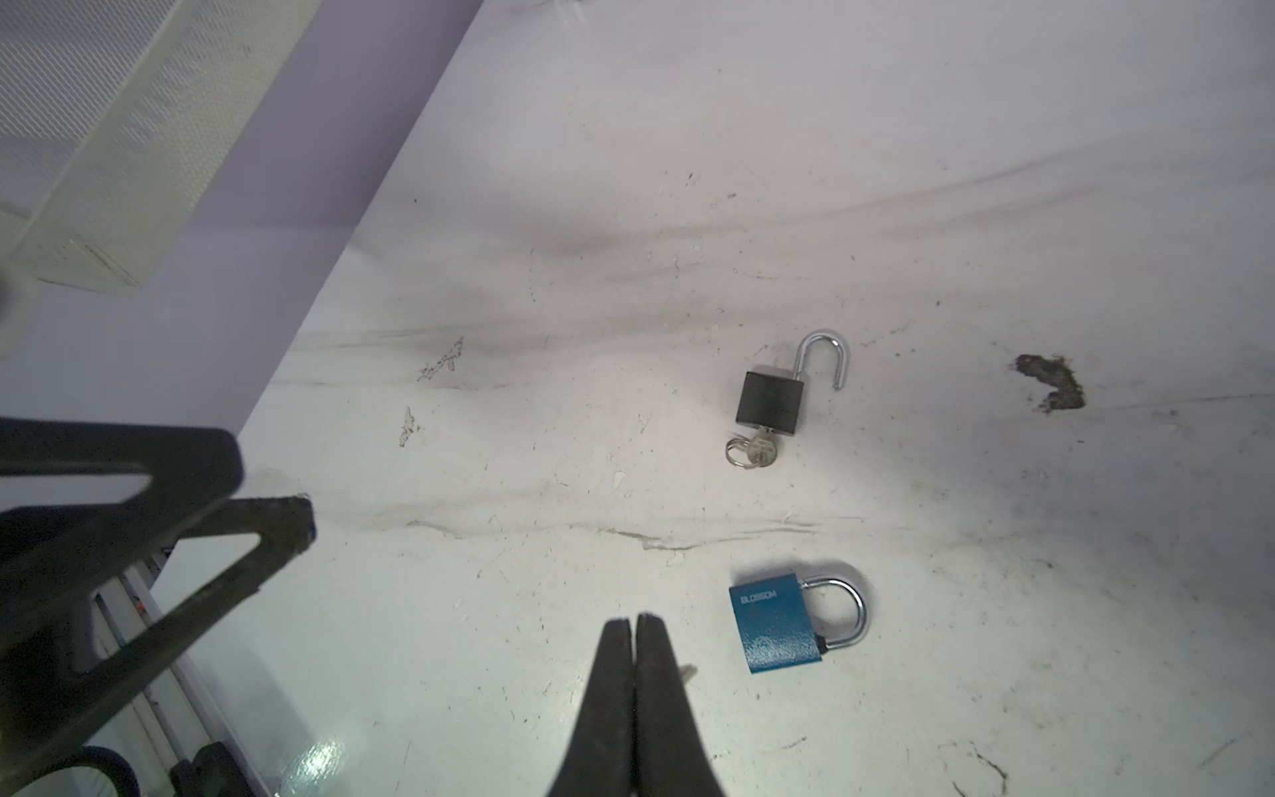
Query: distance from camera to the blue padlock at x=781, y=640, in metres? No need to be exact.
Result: 0.22 metres
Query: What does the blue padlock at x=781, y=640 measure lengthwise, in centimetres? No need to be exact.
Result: 6 centimetres
